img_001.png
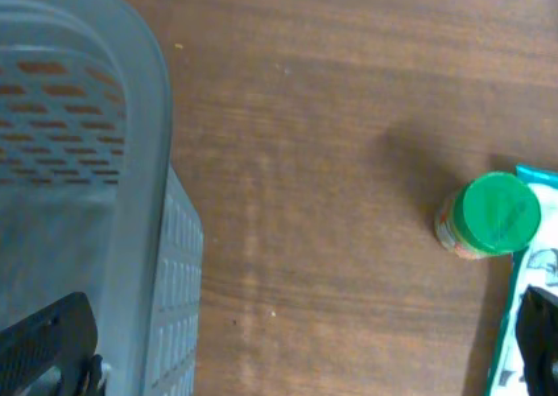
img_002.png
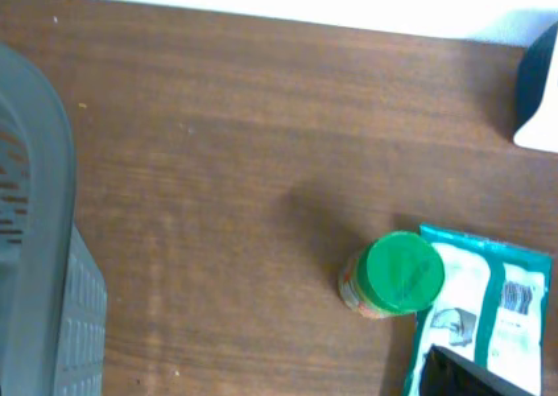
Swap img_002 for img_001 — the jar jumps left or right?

right

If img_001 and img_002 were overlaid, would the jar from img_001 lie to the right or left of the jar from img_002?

right

